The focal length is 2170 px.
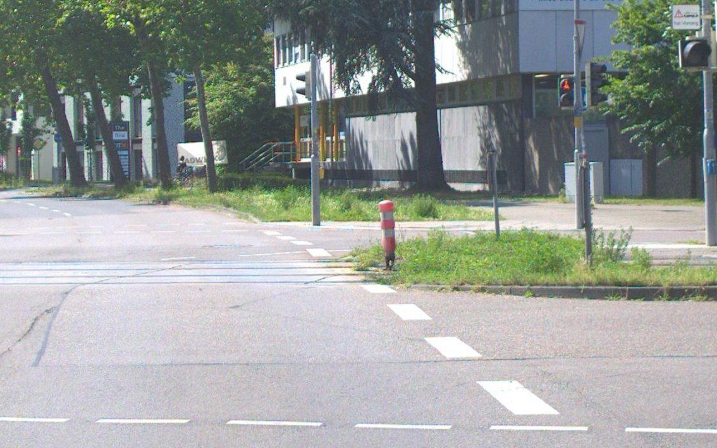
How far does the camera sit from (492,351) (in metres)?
15.6

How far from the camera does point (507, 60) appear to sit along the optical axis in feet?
229

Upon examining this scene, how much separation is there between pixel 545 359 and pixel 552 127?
5271 centimetres

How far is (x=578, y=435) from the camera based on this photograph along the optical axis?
1129 cm

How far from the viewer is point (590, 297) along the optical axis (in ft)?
65.3

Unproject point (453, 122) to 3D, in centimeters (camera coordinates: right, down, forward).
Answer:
(303, -322, 6902)

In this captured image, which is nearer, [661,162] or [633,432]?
[633,432]

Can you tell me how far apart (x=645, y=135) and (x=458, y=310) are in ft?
146

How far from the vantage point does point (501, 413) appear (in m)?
12.1

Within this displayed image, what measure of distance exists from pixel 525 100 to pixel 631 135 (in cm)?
687

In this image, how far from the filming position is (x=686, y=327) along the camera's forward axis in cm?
1714

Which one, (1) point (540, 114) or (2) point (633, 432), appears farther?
(1) point (540, 114)

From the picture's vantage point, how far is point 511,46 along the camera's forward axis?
229 feet

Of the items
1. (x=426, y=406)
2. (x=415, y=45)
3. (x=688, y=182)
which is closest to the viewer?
(x=426, y=406)

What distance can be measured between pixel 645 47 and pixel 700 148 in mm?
11252

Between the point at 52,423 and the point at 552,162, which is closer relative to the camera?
the point at 52,423

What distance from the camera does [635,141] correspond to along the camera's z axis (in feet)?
208

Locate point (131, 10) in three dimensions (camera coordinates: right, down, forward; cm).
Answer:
(-735, -689, 6991)

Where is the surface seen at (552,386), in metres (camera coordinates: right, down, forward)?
(1.18, 0.99, 13.29)

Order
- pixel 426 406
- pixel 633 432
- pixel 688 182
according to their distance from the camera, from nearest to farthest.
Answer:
pixel 633 432 < pixel 426 406 < pixel 688 182

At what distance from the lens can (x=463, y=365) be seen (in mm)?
14688

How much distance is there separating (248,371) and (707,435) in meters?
3.99

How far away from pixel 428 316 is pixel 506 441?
7347 millimetres
